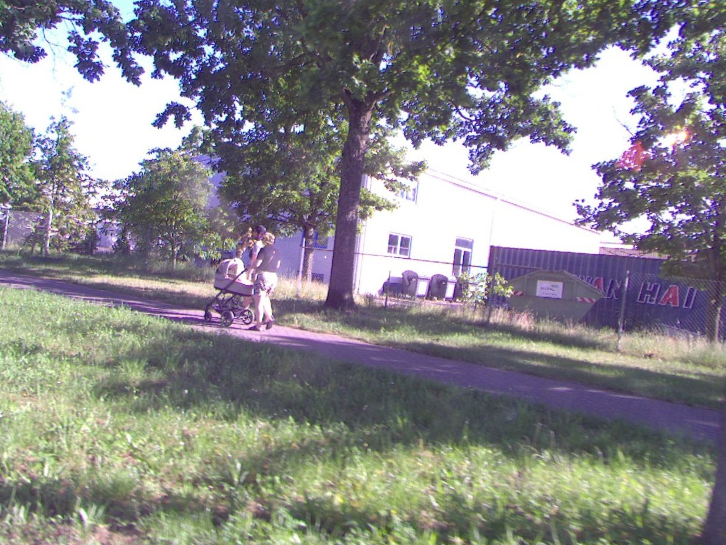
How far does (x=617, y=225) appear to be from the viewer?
1579 centimetres

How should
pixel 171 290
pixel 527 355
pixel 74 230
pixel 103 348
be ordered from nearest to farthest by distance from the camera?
pixel 103 348 < pixel 527 355 < pixel 171 290 < pixel 74 230

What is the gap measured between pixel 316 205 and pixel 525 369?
13.3 metres

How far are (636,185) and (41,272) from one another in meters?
16.9

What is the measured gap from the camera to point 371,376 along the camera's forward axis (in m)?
6.76

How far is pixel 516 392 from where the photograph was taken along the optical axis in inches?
289

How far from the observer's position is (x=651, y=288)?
2237 centimetres

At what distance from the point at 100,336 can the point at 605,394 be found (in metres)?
6.68

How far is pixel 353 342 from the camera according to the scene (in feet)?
32.1

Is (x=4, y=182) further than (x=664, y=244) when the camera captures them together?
Yes

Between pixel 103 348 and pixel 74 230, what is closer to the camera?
pixel 103 348

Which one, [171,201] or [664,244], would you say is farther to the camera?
[171,201]

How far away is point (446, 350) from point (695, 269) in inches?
342

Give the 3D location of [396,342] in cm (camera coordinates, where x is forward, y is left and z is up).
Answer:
(1006, -57, -116)

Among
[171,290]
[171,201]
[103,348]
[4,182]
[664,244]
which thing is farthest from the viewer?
[4,182]

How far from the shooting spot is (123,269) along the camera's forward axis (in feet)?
67.6

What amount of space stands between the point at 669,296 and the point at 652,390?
51.1 ft

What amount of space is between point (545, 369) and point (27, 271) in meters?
14.3

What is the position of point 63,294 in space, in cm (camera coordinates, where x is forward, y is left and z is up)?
(1200, 636, -45)

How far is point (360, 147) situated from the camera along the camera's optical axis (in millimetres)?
13251

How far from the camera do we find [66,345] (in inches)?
279

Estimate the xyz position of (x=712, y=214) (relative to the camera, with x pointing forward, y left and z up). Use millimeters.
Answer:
(14106, -8255, 1326)

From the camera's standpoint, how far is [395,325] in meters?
11.8
